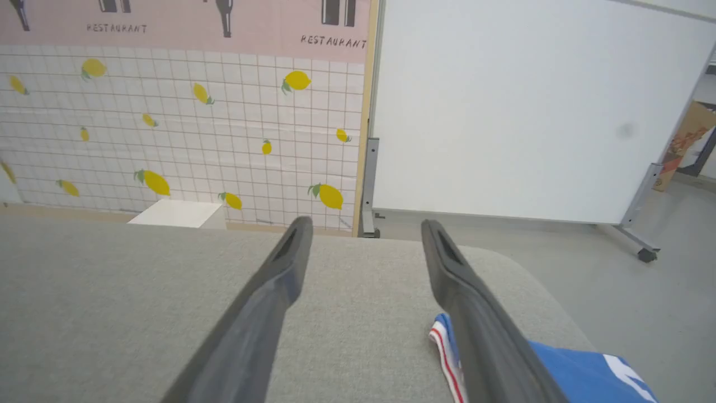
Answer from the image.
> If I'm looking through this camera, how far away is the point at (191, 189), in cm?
93 cm.
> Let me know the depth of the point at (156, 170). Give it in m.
0.90 m.
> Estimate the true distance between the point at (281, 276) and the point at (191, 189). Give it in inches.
40 in.
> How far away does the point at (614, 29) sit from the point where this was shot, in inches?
34 in.
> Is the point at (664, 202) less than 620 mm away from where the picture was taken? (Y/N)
N.
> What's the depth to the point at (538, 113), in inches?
39 in.
